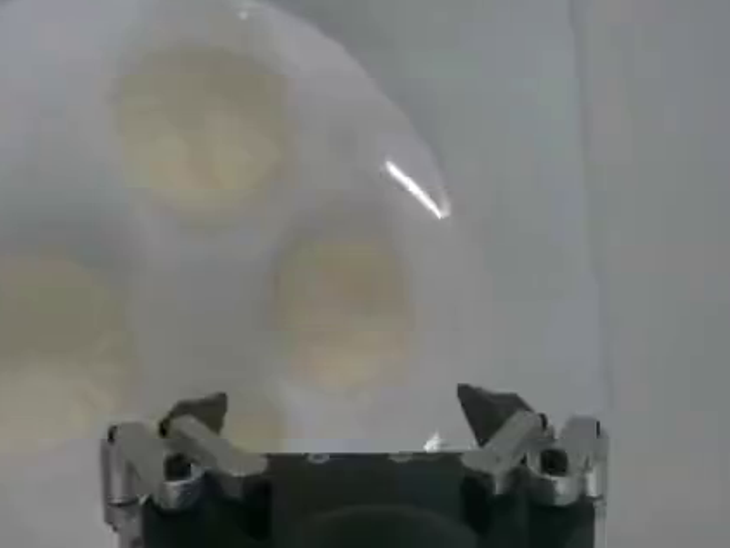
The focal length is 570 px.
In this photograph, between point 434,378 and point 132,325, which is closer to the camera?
point 132,325

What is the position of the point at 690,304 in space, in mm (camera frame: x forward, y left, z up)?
(394, -216, -20)

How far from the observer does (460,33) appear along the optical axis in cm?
38.4

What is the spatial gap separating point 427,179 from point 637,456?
267 millimetres

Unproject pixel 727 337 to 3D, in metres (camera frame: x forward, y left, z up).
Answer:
(0.377, -0.230, -0.040)

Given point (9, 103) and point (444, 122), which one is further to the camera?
point (444, 122)

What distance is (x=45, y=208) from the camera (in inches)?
9.56

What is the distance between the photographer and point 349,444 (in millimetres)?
321

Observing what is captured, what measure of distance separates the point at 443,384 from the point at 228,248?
161 mm

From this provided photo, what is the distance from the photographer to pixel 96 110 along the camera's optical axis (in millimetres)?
254

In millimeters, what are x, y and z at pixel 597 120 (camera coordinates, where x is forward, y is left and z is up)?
(439, -175, 116)

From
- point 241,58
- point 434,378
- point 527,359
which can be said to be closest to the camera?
point 241,58

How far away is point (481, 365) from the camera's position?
0.377 meters

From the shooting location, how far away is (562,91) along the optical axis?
434mm

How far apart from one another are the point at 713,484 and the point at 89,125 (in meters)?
0.436

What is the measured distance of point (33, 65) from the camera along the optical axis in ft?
0.770

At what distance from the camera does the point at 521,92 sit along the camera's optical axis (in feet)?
1.348

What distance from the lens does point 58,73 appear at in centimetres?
24.2

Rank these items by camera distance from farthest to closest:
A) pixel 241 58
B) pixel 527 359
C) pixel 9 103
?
1. pixel 527 359
2. pixel 241 58
3. pixel 9 103

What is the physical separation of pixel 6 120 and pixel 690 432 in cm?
44.8

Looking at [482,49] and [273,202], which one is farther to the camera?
[482,49]

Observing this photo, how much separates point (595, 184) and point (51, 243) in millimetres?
378

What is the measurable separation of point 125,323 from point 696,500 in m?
0.387
